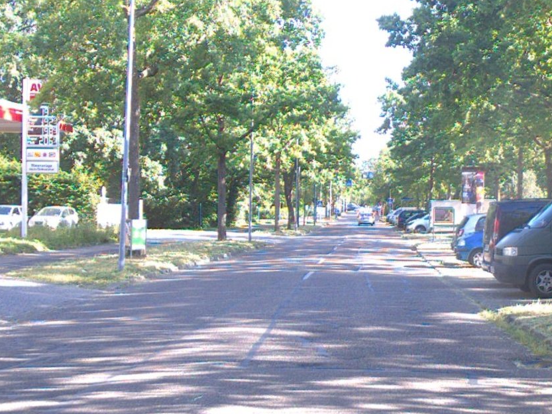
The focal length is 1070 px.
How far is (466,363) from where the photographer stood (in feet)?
37.5

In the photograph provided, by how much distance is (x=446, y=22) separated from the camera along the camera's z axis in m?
44.2

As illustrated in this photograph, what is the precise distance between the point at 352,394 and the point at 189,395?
1.40 metres

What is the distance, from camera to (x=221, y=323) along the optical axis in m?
15.7

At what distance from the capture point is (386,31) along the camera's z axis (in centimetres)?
4034

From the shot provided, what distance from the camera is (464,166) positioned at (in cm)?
7556

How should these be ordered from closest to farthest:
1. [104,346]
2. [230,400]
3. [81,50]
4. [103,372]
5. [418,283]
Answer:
1. [230,400]
2. [103,372]
3. [104,346]
4. [418,283]
5. [81,50]

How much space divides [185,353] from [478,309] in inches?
278

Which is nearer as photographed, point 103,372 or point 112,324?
point 103,372

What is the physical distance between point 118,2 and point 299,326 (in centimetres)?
1749

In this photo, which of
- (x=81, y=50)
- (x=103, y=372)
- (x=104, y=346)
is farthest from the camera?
(x=81, y=50)

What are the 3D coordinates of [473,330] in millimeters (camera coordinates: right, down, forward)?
(2739, 1630, 14698)

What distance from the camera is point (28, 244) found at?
39.8 meters

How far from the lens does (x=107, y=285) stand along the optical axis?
25.7 metres

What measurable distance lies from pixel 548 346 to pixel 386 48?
96.8ft

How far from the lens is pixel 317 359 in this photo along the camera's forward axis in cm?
1151

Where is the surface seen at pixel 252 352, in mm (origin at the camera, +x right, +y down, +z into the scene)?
(-259, 1592, 12287)

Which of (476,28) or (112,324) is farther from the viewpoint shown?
(476,28)

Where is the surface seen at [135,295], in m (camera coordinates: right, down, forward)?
(-2.96, 1.79, 22.95)

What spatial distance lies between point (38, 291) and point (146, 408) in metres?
15.5

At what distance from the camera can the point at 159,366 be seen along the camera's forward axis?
11.3 m

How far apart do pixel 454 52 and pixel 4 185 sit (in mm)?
31415

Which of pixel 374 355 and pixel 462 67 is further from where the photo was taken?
pixel 462 67
